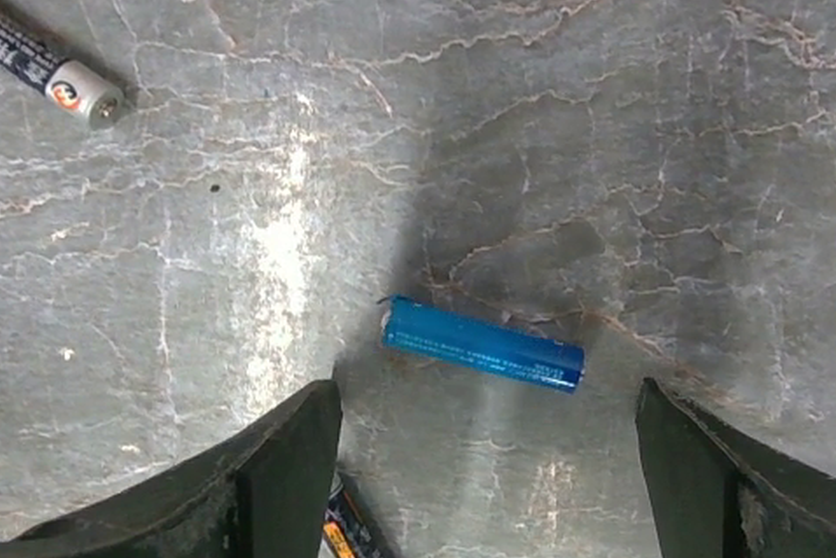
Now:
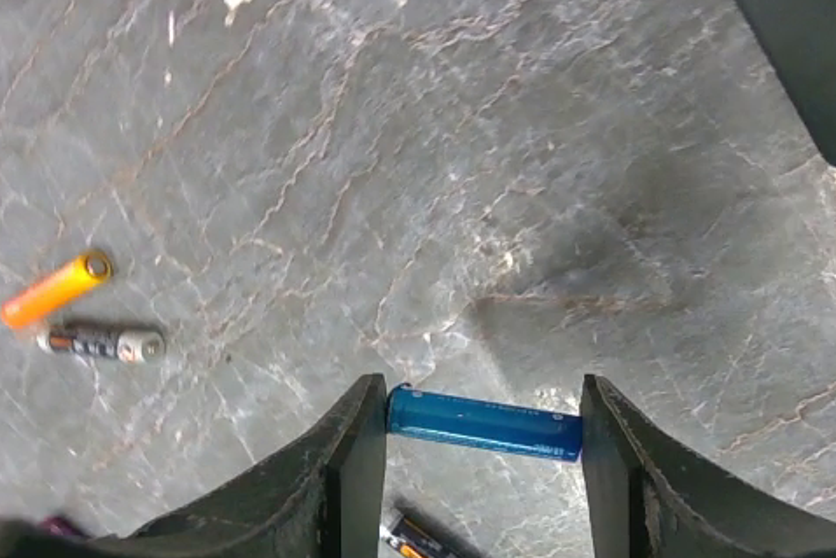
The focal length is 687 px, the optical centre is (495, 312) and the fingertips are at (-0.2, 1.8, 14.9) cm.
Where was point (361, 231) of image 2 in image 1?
[511, 159]
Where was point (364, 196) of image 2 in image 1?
[544, 125]
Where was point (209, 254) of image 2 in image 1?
[278, 45]
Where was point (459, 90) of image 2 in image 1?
[735, 95]
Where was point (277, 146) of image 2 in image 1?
out of view
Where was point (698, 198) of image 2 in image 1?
out of view
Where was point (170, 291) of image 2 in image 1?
[179, 50]
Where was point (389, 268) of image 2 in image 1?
[515, 219]
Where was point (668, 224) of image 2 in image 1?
[823, 358]
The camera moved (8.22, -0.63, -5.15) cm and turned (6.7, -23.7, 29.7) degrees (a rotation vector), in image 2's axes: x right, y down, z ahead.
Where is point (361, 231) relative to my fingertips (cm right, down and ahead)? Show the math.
In image 1: (511, 159)
Lens distortion: small
Corrected for the turn = (511, 159) rotated by (-6.7, 23.7, -29.7) degrees = (733, 168)
Disparity in x = 733 - 361 = 372 px
Pixels from centre = 733 - 495 = 238 px
Depth = (focal length * move right - pixels from centre * move ahead) / disparity = (687 * 8.22 - 238 * (-5.15)) / 372 = (5647.14 - (-1225.7)) / 372 = 6872.84 / 372 = 18.5 cm
Right of the camera = (x - centre x) * depth / focal length = (361 - 495) * 18.5 / 687 = -3.6 cm
Down from the camera = (y - centre y) * depth / focal length = (231 - 312) * 18.5 / 687 = -2.2 cm
From the fingertips = (right, down, depth) - fingertips = (-3.6, -2.2, 18.5) - (-0.2, 1.8, 14.9) = (-3.4, -4.0, 3.6) cm
Would the fingertips close on that exact spot? no
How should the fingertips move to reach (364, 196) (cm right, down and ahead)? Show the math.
In image 1: (544, 125)
Lens distortion: small
Corrected for the turn = (544, 125) rotated by (-6.7, 23.7, -29.7) degrees = (746, 118)
Disparity in x = 746 - 364 = 382 px
Pixels from centre = 746 - 495 = 251 px
Depth = (focal length * move right - pixels from centre * move ahead) / disparity = (687 * 8.22 - 251 * (-5.15)) / 382 = (5647.14 - (-1292.65)) / 382 = 6939.79 / 382 = 18.2 cm
Right of the camera = (x - centre x) * depth / focal length = (364 - 495) * 18.2 / 687 = -3.5 cm
Down from the camera = (y - centre y) * depth / focal length = (196 - 312) * 18.2 / 687 = -3.1 cm
From the fingertips = (right, down, depth) - fingertips = (-3.5, -3.1, 18.2) - (-0.2, 1.8, 14.9) = (-3.3, -4.9, 3.3) cm
Would the fingertips close on that exact spot? no
